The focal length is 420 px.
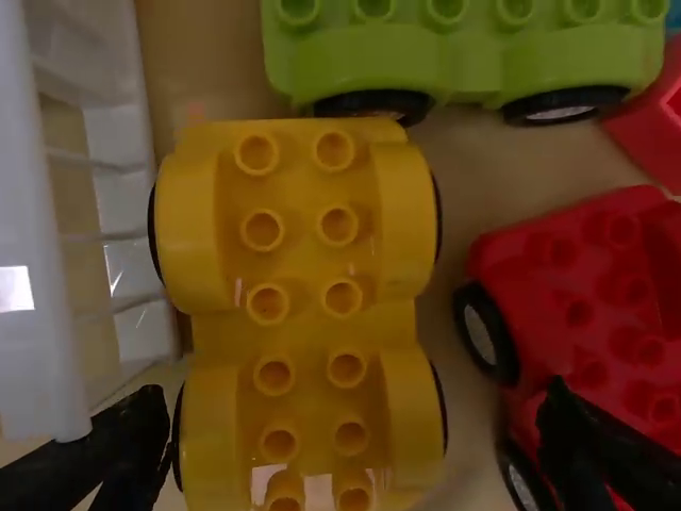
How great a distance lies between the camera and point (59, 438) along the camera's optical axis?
2.52 inches

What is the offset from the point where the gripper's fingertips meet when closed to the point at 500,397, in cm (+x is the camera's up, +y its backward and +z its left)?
(-0.7, -3.1, -4.5)

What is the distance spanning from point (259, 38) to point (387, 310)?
7.9cm

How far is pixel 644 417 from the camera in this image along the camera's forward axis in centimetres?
9.9

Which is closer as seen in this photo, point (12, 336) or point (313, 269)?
point (12, 336)

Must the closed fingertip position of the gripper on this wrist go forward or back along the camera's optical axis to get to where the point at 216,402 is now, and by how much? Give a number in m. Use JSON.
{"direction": "back", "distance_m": 0.019}

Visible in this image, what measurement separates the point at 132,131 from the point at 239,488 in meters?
0.09

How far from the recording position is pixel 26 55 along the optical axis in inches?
2.38

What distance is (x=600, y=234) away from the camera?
0.10 m

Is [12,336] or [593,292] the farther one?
[593,292]

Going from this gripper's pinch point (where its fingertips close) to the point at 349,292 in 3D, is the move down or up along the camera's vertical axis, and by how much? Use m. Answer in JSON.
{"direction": "up", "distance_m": 0.028}

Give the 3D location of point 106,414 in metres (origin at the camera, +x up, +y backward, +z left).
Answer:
(-0.029, -0.076, 0.045)

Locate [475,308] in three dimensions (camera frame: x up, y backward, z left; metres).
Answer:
(-0.012, -0.103, -0.031)

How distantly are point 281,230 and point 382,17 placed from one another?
0.05 metres

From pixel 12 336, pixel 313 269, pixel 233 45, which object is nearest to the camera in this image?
pixel 12 336

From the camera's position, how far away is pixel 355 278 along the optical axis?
3.22 inches

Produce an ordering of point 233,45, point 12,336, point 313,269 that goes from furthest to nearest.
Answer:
point 233,45, point 313,269, point 12,336

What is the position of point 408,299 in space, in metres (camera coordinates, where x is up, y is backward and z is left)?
(-0.008, -0.086, -0.012)

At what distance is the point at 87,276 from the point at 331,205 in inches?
2.71

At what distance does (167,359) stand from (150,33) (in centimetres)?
8.4

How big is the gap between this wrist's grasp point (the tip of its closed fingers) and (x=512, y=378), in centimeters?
4.0

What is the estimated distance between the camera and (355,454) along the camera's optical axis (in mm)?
85

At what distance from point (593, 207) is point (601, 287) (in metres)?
0.02

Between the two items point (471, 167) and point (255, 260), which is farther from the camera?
point (471, 167)

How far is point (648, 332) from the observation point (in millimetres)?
99

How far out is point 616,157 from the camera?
0.12m

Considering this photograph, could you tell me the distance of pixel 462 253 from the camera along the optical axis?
0.394ft
